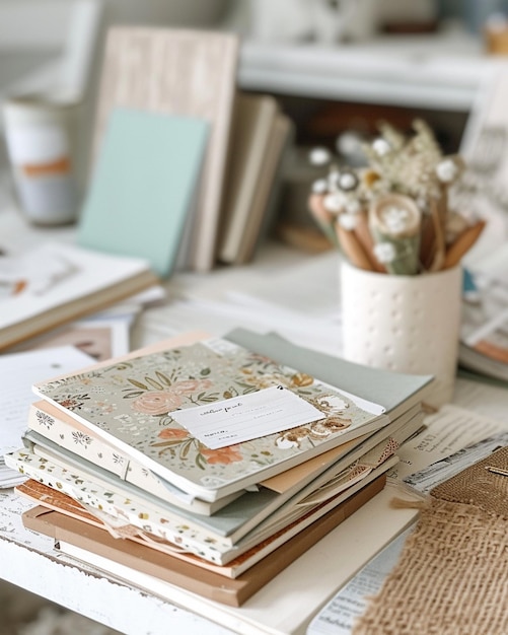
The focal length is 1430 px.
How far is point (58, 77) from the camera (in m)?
1.654
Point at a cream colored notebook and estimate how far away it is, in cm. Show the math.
Pixel: (179, 93)
Edges: (153, 28), (212, 266)
Span in pixels = √((212 − 153)² + (266 − 28)²) = 245 px
Actual span ≈ 23.7 cm
Distance = focal length × actual span ÷ span in pixels = 1430 × 23.7 ÷ 245 = 138.3 cm
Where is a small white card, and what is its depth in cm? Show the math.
Pixel: (246, 416)
Edges: (184, 426), (319, 410)
Span in pixels = √((319 − 184)² + (426 − 410)²) = 136 px
Actual span ≈ 8.5 cm
Distance = focal length × actual span ÷ span in pixels = 1430 × 8.5 ÷ 136 = 89.4 cm
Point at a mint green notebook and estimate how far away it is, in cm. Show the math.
Pixel: (144, 186)
Edges: (124, 255), (166, 115)
Span in pixels = √((166 − 124)² + (255 − 115)²) = 146 px
Actual span ≈ 14.0 cm
Distance = focal length × actual span ÷ span in pixels = 1430 × 14.0 ÷ 146 = 137.1 cm
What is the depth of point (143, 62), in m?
1.431
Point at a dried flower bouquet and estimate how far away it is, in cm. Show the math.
Pixel: (394, 205)
Edges: (317, 181), (480, 231)
Span in pixels = √((480 − 317)² + (231 − 181)²) = 170 px
Actual span ≈ 12.2 cm
Distance = focal length × actual span ÷ span in pixels = 1430 × 12.2 ÷ 170 = 102.6 cm
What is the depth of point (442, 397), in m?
1.059
